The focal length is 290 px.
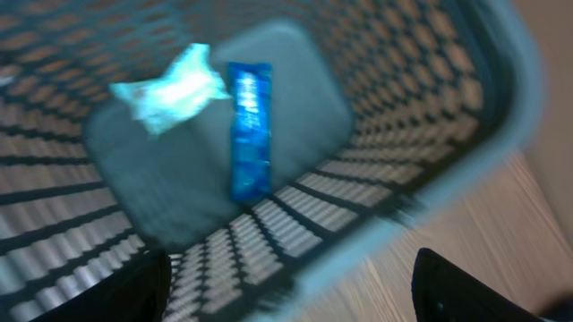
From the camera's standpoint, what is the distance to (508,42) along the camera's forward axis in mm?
227

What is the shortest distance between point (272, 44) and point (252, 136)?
0.515 ft

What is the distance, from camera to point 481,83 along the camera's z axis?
0.254 metres

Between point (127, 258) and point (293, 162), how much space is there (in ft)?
0.815

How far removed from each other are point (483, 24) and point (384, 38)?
0.361ft

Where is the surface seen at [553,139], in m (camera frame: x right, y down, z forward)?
(0.483, -0.040, 0.522)

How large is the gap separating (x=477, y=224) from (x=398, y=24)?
0.422m

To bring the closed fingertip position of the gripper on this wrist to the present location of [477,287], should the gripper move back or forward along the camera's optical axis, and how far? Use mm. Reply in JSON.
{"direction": "back", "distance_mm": 27}

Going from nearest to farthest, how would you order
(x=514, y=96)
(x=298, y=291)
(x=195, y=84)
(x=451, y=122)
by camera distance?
(x=298, y=291)
(x=514, y=96)
(x=451, y=122)
(x=195, y=84)

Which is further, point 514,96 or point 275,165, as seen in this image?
point 275,165

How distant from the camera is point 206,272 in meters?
0.277

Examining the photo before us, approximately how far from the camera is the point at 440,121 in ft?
0.979

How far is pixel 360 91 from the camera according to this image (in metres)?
0.413

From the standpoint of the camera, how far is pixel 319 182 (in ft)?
1.187

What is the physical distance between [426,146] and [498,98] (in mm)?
70

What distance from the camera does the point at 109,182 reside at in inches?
15.21

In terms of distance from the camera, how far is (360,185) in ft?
0.922

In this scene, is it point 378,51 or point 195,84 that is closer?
point 378,51

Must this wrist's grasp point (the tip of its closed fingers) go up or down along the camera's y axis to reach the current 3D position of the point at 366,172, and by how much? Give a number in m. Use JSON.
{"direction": "up", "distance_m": 0.023}

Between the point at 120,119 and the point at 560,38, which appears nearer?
the point at 120,119

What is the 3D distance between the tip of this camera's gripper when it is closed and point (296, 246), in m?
0.142

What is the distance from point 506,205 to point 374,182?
1.461ft

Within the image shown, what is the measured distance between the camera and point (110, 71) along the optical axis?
1.112 feet

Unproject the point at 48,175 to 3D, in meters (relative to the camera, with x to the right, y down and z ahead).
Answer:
(-0.233, 0.013, 0.281)

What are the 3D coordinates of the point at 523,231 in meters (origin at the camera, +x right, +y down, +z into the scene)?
(0.457, 0.134, 0.557)

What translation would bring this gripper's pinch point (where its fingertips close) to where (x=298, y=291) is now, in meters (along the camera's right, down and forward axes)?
(0.008, 0.049, 0.090)

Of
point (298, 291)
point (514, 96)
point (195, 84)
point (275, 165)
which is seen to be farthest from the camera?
point (275, 165)
